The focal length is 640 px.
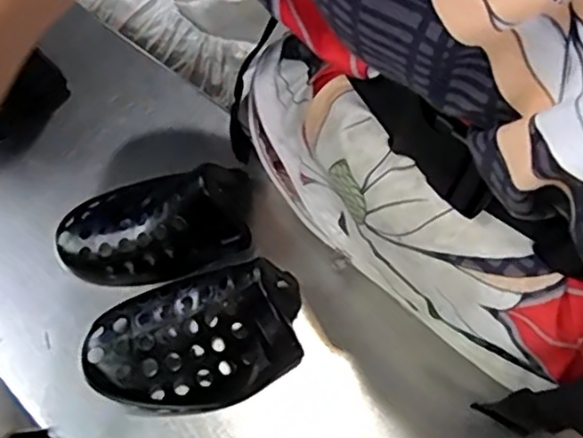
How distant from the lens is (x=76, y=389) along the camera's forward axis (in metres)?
0.40

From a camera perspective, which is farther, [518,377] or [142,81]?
[142,81]

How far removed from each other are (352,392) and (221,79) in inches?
19.40

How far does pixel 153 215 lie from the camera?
1.353 feet

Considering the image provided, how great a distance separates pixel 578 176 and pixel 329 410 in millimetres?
239

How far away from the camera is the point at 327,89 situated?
340 millimetres

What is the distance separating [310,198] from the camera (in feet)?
1.28

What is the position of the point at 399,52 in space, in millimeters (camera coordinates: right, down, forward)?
(39, -61, 231)

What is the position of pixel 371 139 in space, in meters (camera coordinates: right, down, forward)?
(0.040, -0.039, 0.315)

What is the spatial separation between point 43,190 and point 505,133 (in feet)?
1.17

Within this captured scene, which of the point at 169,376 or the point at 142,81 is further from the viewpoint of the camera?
the point at 142,81

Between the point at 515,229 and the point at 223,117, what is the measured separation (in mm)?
265

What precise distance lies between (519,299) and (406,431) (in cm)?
11.8

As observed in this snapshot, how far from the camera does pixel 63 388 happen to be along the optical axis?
39.6 cm

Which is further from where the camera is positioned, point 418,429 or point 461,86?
point 418,429

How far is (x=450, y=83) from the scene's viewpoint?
233 millimetres

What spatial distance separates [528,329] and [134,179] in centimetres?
29.1

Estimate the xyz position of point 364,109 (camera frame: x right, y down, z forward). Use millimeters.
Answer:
(37, -55, 320)

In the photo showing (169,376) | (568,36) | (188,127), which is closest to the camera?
(568,36)

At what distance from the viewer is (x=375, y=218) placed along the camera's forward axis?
12.66 inches

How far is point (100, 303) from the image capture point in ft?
1.40

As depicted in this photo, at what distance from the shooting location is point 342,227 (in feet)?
1.26

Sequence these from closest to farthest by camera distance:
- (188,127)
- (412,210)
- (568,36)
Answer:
(568,36) < (412,210) < (188,127)
